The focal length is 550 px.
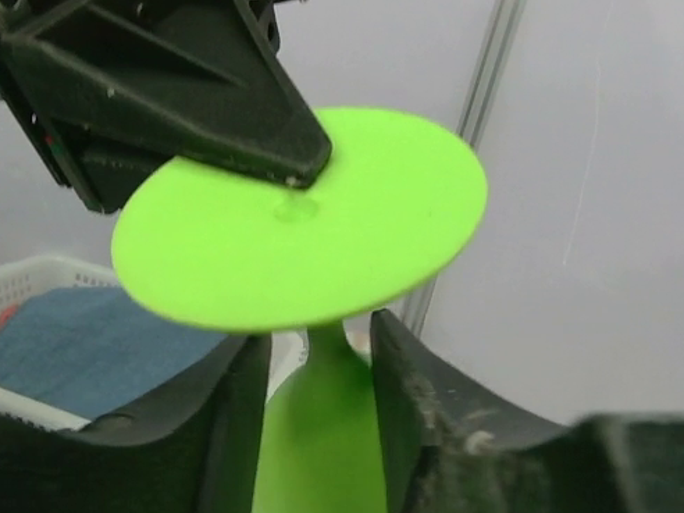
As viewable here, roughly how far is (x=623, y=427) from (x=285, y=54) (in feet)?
2.320

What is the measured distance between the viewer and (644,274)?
0.616 meters

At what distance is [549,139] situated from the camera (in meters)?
0.731

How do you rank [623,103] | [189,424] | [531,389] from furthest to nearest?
[531,389] → [623,103] → [189,424]

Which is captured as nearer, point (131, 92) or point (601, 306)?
point (131, 92)

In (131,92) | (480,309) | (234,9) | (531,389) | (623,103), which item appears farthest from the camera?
(480,309)

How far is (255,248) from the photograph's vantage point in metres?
0.104

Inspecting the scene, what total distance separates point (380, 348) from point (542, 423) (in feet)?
0.184

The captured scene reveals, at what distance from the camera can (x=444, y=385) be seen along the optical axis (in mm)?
92

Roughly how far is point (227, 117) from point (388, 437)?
8.0 centimetres

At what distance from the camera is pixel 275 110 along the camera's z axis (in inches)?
5.06

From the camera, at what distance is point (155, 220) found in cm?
11.4

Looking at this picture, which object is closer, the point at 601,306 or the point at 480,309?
the point at 601,306

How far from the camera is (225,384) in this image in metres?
0.093

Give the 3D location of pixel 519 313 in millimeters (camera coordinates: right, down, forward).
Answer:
(246, 79, 767)

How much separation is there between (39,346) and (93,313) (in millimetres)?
61

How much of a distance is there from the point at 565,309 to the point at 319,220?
665 millimetres

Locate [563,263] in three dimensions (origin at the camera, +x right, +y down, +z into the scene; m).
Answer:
(0.284, 0.009, 0.707)

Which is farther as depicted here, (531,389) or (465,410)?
(531,389)

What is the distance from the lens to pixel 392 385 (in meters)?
0.106

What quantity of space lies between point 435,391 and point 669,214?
612mm

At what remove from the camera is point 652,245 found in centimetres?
61.0

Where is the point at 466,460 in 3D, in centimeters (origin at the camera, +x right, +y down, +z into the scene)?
(1.3, 2.1, 5.5)
